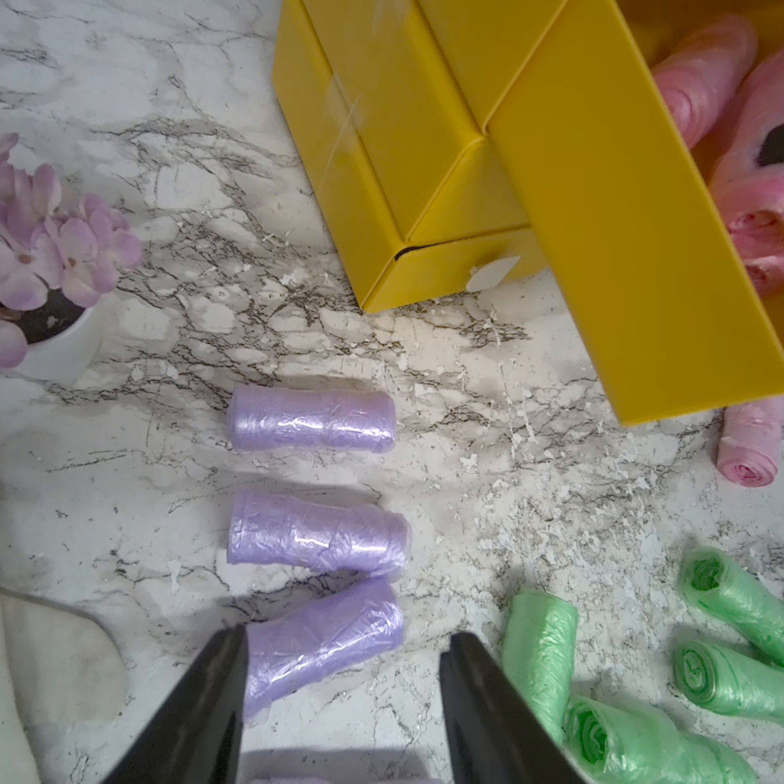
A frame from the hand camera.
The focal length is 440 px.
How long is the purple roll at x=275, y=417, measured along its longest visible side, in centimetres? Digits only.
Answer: 10.1
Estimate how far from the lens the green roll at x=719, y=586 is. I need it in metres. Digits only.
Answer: 0.311
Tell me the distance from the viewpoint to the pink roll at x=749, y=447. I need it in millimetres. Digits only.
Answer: 363
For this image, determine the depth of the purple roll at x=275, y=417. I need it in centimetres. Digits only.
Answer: 25.1
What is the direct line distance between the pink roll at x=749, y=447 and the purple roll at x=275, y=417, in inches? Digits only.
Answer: 15.4
